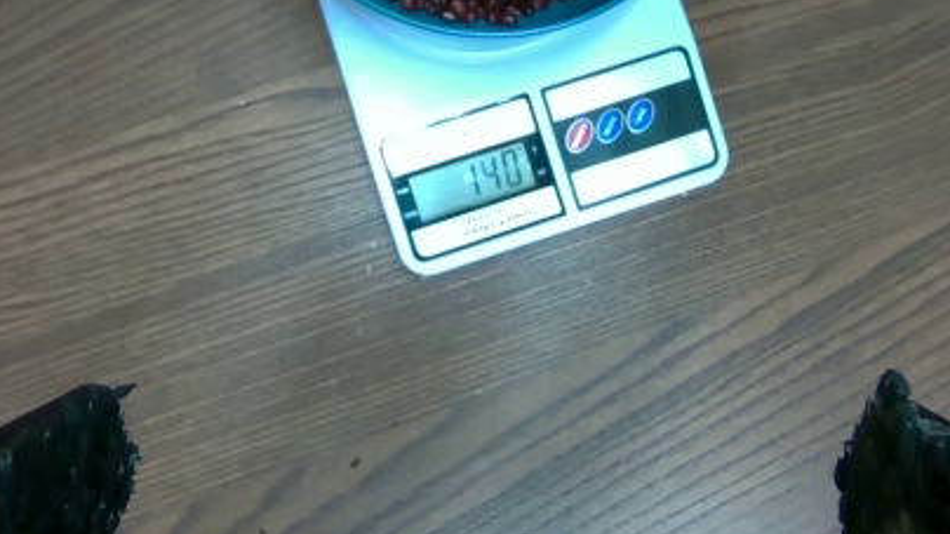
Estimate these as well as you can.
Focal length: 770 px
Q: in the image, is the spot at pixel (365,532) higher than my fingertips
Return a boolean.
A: False
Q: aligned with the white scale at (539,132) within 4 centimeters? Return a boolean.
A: False
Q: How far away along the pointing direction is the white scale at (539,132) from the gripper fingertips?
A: Around 23.7 centimeters
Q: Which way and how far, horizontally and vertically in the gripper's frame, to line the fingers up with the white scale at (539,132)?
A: Right 1.6 centimeters, down 6.4 centimeters
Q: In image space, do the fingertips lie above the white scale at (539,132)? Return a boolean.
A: False
